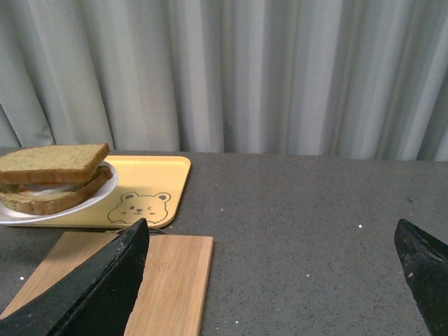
- How far does the arm still need to advance before the fingertips are even with the plate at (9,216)?
- 22.6 centimeters
- If the gripper were to line up with the plate, would it shift left or right?
- left
